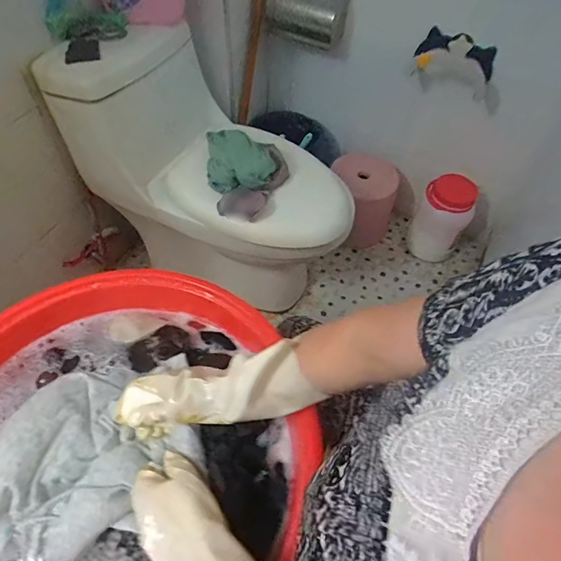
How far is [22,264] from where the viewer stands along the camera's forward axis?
1154mm

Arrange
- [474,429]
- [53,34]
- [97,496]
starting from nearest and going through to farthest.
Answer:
[474,429], [97,496], [53,34]

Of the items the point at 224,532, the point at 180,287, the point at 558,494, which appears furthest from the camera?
the point at 180,287

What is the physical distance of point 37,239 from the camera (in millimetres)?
1145

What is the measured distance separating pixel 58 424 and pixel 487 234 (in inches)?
56.83

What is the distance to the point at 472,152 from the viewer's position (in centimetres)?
129.5

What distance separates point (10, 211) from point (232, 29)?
0.76 meters

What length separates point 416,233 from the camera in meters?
1.46

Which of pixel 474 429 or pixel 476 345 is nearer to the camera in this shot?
pixel 474 429

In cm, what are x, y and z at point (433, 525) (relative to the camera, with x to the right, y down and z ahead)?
(9.0, 14.4, 23.5)

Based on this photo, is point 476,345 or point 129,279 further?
point 129,279

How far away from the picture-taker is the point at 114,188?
3.380ft

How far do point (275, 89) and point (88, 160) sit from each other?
2.538ft

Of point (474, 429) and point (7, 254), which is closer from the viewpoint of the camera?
point (474, 429)

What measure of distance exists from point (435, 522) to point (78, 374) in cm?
53.0

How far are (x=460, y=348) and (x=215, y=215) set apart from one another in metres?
0.74

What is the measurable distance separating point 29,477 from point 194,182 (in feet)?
2.44

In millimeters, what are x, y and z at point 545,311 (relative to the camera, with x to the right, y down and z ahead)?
(150, 18, 228)

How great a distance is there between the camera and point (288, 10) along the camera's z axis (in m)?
1.12

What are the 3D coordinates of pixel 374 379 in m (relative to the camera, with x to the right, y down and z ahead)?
(0.099, 0.105, 0.427)

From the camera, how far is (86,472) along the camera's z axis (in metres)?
0.50

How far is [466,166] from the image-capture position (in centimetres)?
134.9

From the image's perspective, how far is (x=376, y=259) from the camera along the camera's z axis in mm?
1471
